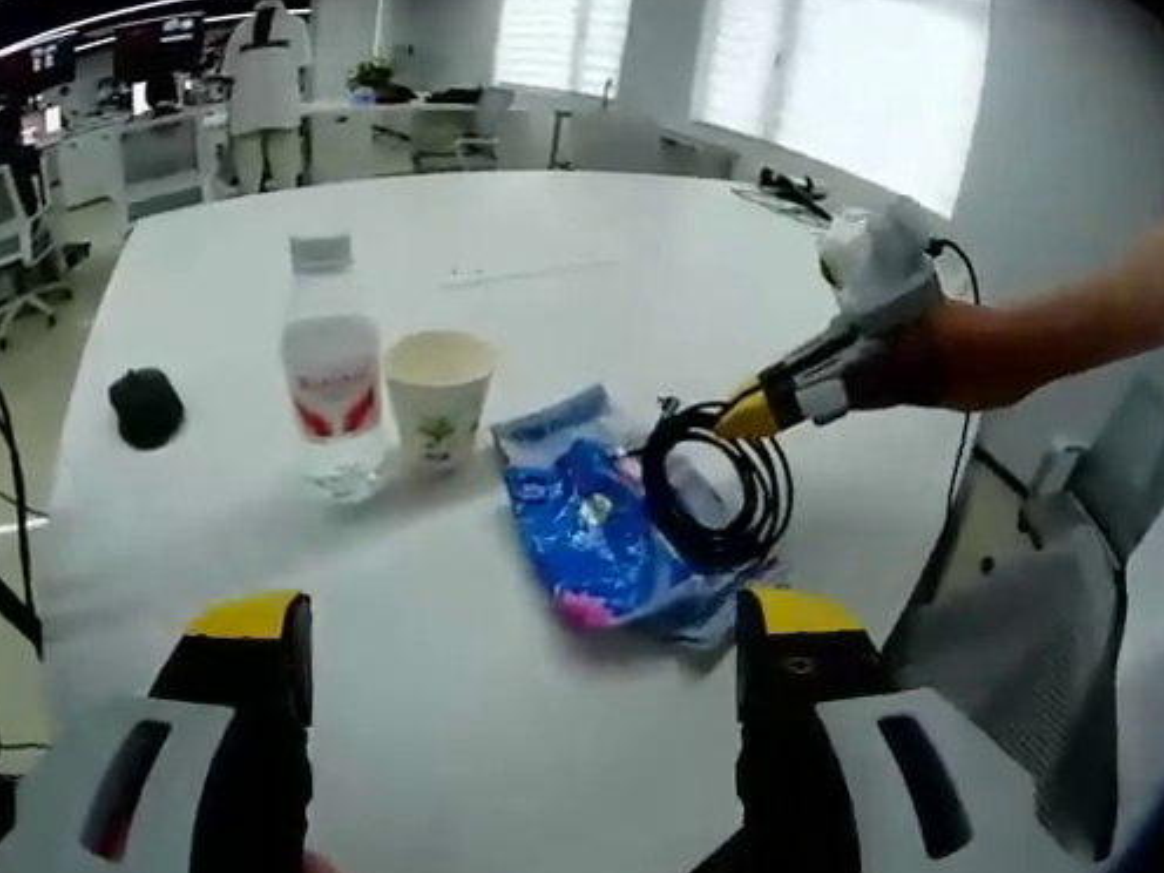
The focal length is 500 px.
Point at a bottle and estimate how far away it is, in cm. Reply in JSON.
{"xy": [332, 346], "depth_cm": 24.6}
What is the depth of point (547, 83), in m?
3.856
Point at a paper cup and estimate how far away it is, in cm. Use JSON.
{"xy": [437, 369], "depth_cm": 31.8}
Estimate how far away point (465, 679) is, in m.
0.225
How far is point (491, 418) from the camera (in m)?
0.404
